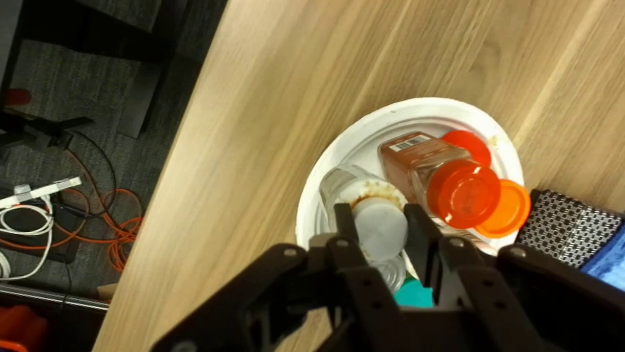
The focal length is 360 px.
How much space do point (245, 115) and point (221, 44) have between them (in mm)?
57

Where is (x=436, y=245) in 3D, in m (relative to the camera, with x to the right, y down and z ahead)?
(0.044, 0.024, 0.129)

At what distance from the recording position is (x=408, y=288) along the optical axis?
30.2 centimetres

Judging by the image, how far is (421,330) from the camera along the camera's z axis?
89mm

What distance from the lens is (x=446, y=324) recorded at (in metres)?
0.09

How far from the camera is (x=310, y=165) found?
0.31 m

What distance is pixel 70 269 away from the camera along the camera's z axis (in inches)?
54.33

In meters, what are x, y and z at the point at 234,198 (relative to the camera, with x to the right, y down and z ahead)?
(-0.069, 0.018, 0.311)

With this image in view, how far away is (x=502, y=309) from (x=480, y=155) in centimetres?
23.2

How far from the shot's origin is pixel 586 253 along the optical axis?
0.31 meters

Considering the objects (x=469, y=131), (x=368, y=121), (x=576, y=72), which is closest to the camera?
(x=368, y=121)

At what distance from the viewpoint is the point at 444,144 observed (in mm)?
261

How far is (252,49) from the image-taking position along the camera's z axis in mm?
281

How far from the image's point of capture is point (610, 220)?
12.21 inches

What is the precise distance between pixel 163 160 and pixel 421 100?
4.023 ft

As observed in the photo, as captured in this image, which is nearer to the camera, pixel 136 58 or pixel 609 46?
pixel 609 46

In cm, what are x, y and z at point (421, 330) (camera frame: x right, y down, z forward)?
(2.6, 3.8, 8.8)

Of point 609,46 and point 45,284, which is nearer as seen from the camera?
point 609,46

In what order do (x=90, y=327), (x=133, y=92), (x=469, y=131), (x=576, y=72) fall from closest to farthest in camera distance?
(x=469, y=131)
(x=576, y=72)
(x=133, y=92)
(x=90, y=327)

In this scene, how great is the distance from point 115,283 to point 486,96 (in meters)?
1.53

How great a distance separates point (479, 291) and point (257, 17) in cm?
25.3

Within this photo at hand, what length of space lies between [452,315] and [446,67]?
10.47 inches

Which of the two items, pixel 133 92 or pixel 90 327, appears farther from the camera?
pixel 90 327
